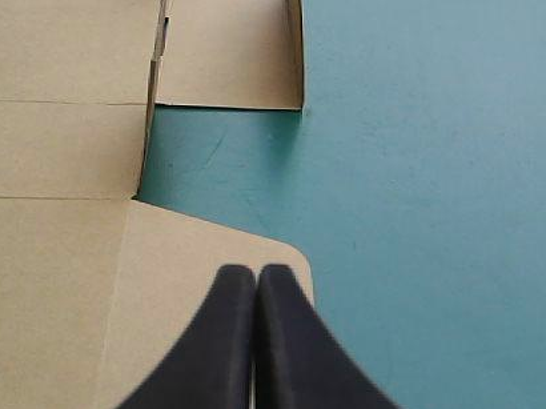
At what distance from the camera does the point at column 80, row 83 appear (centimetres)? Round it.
45 cm

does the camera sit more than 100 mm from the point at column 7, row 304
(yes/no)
Yes

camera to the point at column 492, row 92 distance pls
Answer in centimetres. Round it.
49 cm

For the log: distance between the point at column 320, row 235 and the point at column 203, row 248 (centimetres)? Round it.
7 cm

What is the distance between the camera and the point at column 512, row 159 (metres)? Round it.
0.43 m

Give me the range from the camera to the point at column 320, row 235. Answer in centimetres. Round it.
37 cm

